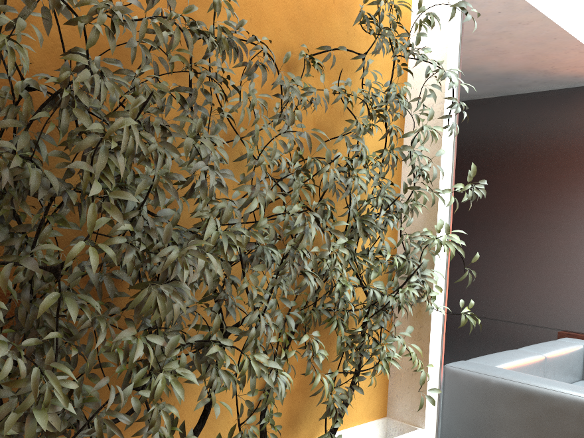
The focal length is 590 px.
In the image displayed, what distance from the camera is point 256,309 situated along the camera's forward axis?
2143 mm

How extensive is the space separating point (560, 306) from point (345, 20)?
4105 millimetres

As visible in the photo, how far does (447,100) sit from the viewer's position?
10.5 feet

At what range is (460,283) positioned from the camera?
6535 mm

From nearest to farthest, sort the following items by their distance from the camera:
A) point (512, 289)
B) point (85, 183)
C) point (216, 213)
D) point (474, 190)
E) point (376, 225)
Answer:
point (85, 183), point (216, 213), point (376, 225), point (474, 190), point (512, 289)

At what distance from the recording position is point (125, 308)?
74.8 inches

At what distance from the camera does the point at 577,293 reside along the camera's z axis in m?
5.65

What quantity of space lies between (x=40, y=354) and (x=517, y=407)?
2.56 m

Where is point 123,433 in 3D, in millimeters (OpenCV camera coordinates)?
(-619, 787, 2162)

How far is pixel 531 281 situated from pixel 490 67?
220cm

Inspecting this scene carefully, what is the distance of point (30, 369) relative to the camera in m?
1.75

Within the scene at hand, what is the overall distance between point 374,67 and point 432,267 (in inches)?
43.9

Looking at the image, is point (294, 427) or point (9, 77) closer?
point (9, 77)

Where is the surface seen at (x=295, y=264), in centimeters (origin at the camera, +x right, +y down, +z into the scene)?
(1, 16, 208)

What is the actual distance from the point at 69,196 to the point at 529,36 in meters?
3.92

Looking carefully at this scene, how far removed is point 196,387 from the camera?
7.83ft

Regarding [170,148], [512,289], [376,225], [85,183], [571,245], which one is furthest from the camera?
[512,289]

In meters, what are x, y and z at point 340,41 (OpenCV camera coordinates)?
(0.24, -0.88, 2.93)

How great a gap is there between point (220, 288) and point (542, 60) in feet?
13.3

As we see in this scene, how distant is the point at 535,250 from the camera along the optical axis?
19.6ft

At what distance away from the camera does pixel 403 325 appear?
3.27 m

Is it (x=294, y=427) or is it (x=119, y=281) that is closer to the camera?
(x=119, y=281)

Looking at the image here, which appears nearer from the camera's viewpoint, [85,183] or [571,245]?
[85,183]
